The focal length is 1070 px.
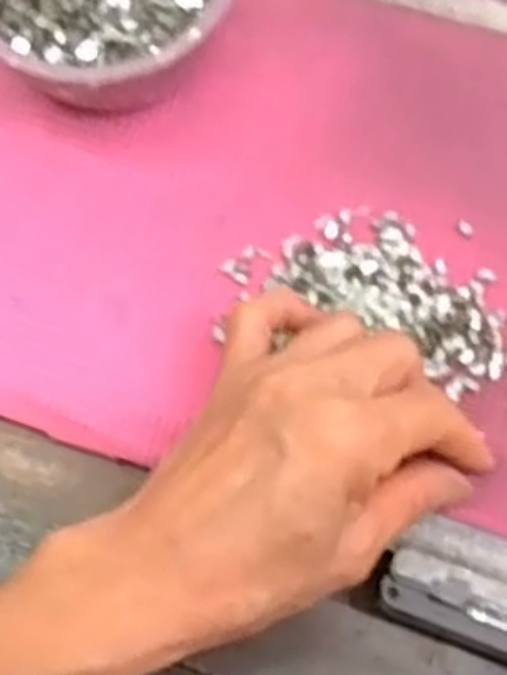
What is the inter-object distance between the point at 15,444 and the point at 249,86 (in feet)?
0.559

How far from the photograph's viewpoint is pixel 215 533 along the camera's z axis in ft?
1.024

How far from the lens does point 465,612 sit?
34.5 centimetres

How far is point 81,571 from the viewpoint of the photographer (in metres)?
0.317

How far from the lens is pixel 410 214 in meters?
0.418

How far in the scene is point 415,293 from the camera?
0.401 m

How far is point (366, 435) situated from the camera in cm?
31.6

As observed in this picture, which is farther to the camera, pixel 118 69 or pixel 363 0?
pixel 363 0

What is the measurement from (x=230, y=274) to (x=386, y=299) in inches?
2.38

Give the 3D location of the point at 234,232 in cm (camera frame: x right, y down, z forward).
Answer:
(-0.7, -4.1, 41.6)

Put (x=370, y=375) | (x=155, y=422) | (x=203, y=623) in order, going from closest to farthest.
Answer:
(x=203, y=623) < (x=370, y=375) < (x=155, y=422)

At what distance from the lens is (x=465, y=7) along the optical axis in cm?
45.1

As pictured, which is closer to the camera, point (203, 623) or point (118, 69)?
point (203, 623)

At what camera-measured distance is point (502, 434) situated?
0.384 meters

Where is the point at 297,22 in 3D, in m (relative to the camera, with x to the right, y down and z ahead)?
(0.019, -0.132, 0.449)

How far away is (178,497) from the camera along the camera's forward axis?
12.58 inches

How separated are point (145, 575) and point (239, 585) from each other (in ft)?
0.091

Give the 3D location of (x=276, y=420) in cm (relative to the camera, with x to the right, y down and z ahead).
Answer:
(0.7, 2.5, 32.0)

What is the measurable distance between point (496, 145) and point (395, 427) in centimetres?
15.9

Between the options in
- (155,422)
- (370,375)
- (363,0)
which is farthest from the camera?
(363,0)

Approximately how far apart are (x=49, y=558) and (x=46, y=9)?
20.6 centimetres

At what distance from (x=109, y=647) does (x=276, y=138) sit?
215 millimetres
